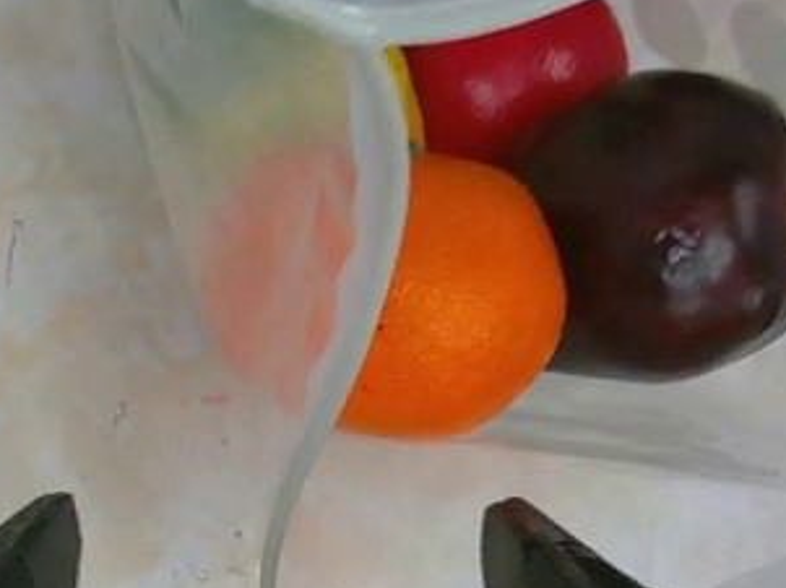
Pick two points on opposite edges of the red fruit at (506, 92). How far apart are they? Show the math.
True size ≈ 5.3 cm
Edges: (421, 115), (625, 61)
Size in the image = √((625 - 421)² + (115 - 61)²) = 211 px
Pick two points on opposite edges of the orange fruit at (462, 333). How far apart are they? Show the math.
True size ≈ 5.8 cm
Edges: (433, 436), (507, 176)
Size in the image = √((507 - 433)² + (436 - 176)²) = 270 px
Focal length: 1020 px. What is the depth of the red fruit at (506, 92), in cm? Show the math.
Depth = focal length × true size / size in the image = 1020 × 5.3 / 211 = 25.6 cm
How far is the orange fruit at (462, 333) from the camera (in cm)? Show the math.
Depth = focal length × true size / size in the image = 1020 × 5.8 / 270 = 21.9 cm
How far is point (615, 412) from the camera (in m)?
0.36
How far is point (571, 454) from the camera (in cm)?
35.4
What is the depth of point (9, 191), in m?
0.29
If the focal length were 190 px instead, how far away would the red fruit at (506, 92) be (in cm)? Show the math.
Depth = focal length × true size / size in the image = 190 × 5.3 / 211 = 4.8 cm
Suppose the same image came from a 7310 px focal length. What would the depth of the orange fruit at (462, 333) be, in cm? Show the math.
Depth = focal length × true size / size in the image = 7310 × 5.8 / 270 = 157.0 cm
